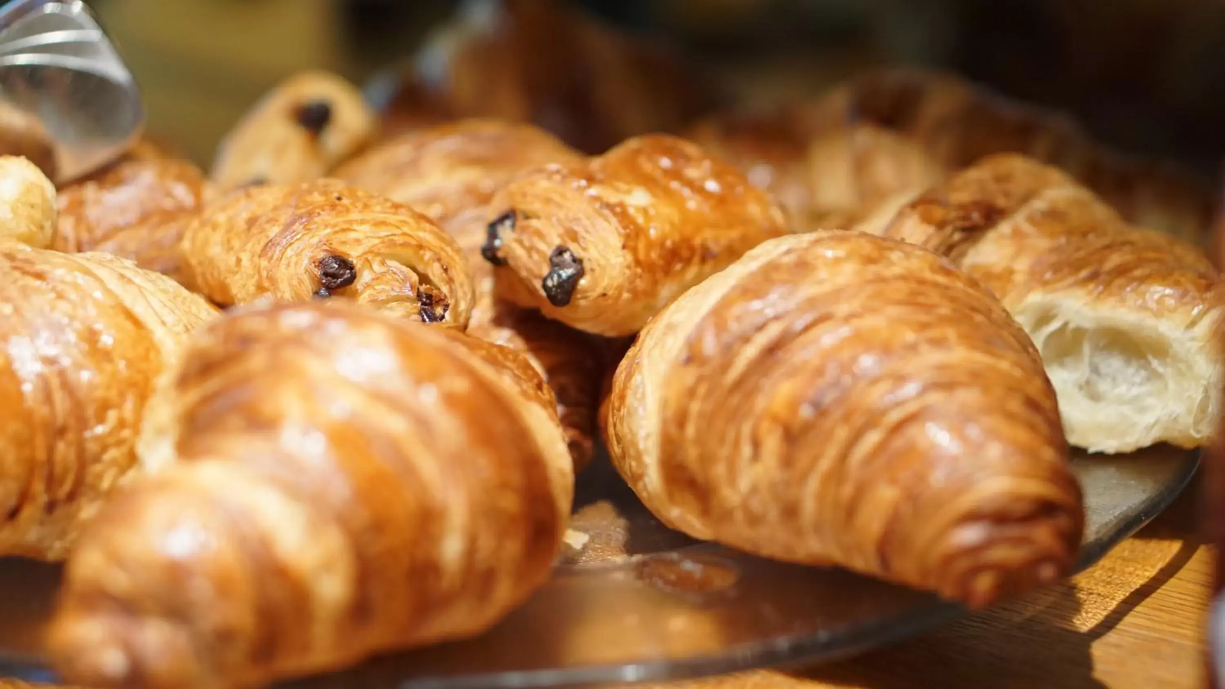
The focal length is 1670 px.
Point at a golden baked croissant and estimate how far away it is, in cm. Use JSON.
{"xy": [929, 148], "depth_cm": 45.3}
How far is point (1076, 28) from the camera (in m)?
0.53
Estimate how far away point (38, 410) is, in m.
0.29
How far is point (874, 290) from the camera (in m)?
0.29
